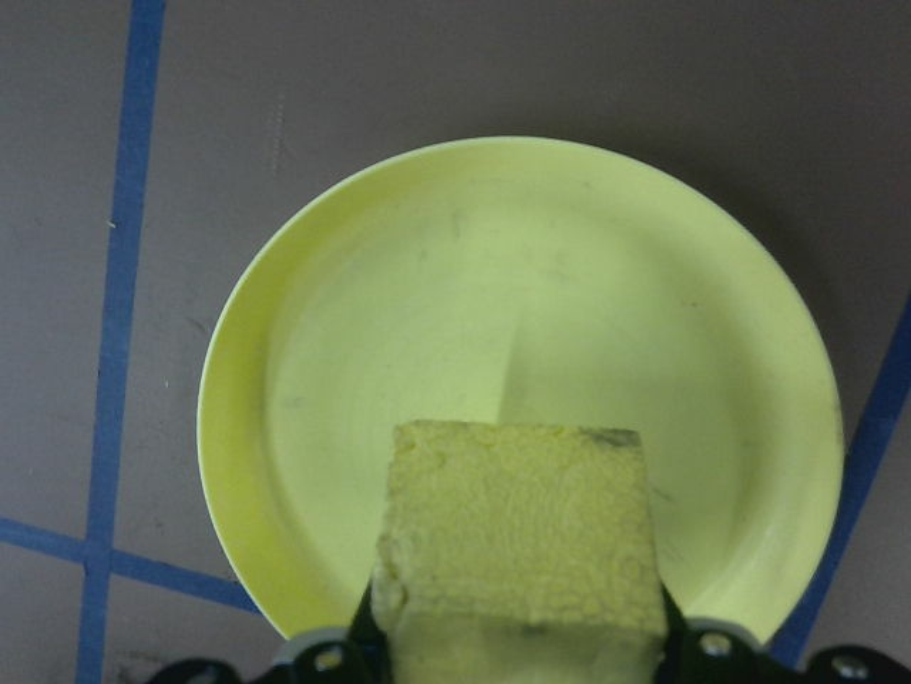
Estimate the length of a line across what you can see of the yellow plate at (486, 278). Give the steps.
Physical span ≈ 17.7 cm
Opposite edges: (203, 383), (836, 391)
Apparent span = sqrt((836 - 203)^2 + (391 - 383)^2) = 633 px
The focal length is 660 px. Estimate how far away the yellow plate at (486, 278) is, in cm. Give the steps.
Distance from the camera = focal length * physical span / apparent span = 660 * 17.7 / 633 = 18.5 cm
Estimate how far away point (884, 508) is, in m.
0.200
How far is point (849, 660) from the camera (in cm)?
10.3
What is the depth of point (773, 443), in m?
0.192
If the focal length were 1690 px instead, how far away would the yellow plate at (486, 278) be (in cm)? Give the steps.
Distance from the camera = focal length * physical span / apparent span = 1690 * 17.7 / 633 = 47.3 cm
